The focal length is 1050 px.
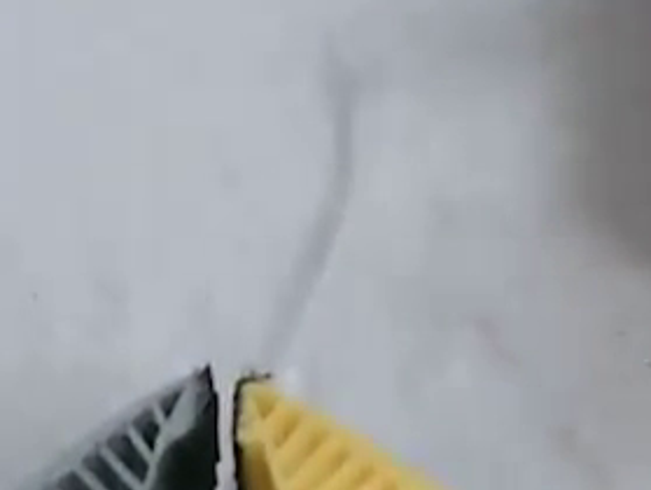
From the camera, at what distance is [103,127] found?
25.5 centimetres

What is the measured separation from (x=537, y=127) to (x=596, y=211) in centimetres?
2.5

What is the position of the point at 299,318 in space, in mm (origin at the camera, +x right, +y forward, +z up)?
(-5, 219, -15)

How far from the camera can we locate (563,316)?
8.26 inches

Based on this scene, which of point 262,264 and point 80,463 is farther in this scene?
point 262,264

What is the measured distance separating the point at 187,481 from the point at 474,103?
5.60 inches

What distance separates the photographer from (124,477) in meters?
0.114

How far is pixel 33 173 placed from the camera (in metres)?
0.251

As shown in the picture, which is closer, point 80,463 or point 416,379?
point 80,463

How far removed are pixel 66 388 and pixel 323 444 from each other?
10.9cm

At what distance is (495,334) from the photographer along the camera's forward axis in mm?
210

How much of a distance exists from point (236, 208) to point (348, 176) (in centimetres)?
2.6

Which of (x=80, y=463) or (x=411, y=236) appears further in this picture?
(x=411, y=236)

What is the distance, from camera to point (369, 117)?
9.62 inches

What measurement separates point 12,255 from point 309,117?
2.98 inches

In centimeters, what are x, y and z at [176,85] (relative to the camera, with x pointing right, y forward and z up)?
(-3.7, 25.9, 4.0)

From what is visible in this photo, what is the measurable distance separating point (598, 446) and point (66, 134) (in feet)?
0.471

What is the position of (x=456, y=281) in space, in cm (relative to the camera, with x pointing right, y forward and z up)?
(2.7, 21.8, -0.7)

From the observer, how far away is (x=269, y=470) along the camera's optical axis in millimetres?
119

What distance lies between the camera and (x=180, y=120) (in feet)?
0.829

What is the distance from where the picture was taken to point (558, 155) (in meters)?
0.230
